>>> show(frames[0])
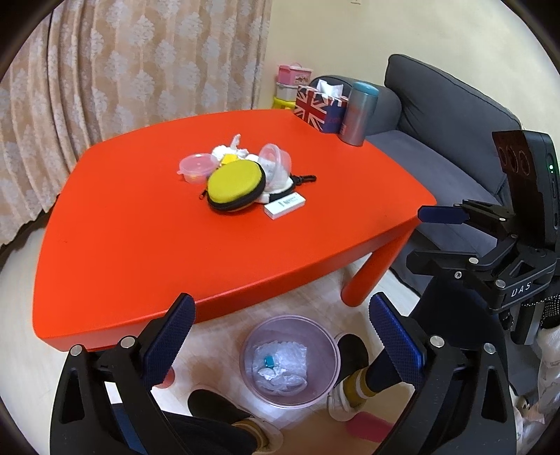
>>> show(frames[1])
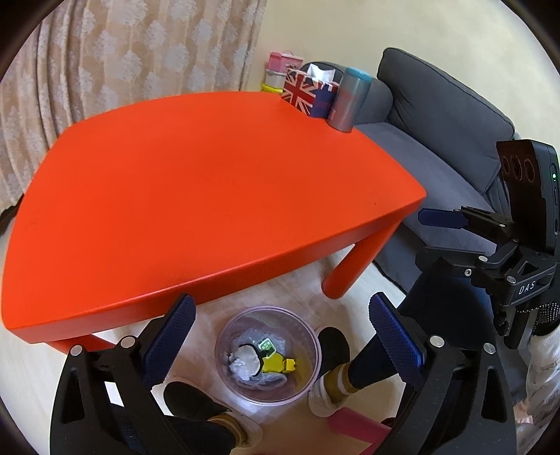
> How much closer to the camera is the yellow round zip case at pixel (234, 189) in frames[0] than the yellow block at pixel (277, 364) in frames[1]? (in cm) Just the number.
24.0
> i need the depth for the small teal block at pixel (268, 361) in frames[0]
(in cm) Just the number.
51.5
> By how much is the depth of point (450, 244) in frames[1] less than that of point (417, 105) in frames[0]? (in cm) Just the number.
24.3
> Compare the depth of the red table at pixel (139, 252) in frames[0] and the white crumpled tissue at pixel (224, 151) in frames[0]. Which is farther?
white crumpled tissue
